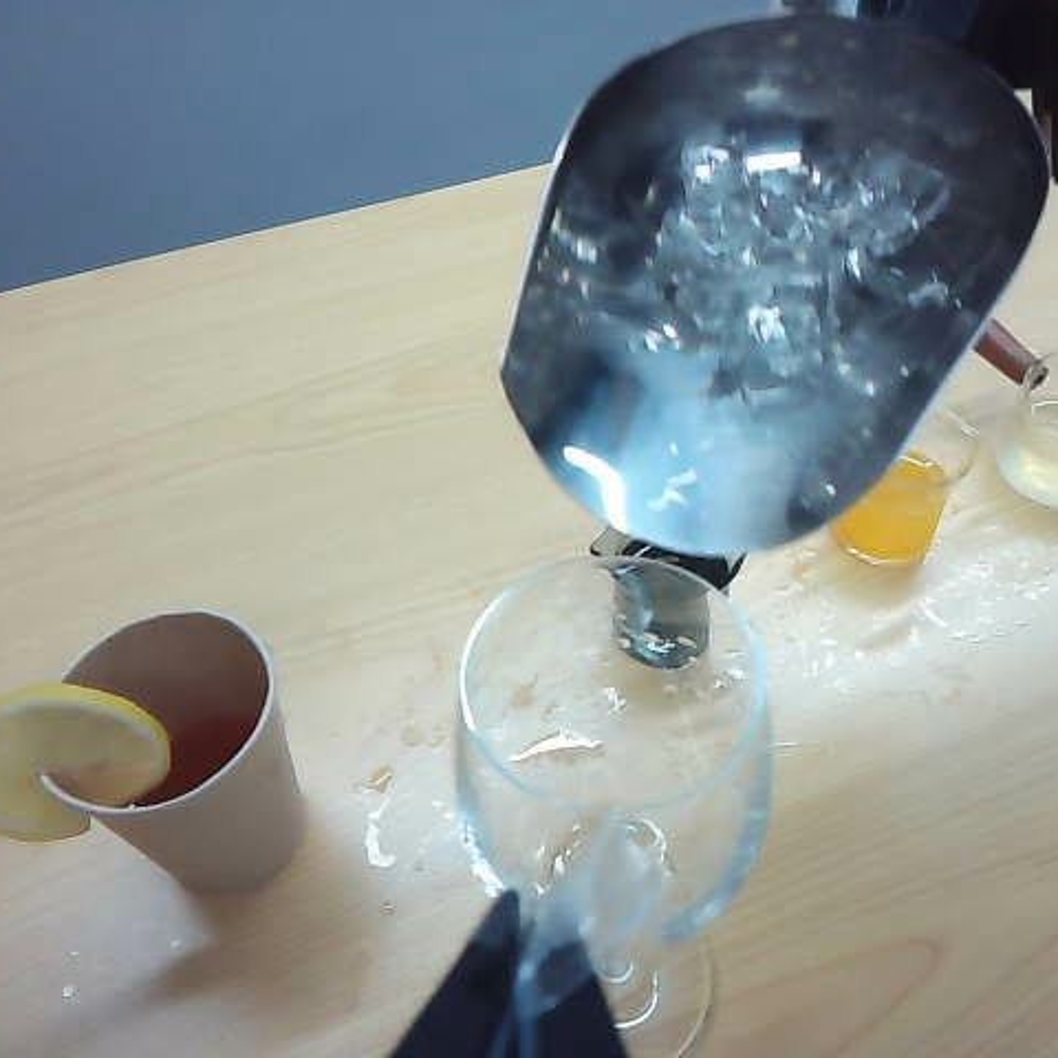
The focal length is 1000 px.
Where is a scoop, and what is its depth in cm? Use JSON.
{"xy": [679, 274], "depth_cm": 25.2}
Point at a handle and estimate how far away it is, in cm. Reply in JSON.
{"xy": [1008, 353], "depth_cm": 52.8}
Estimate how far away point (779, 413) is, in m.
0.232
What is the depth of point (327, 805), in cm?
40.4
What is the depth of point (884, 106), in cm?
26.0
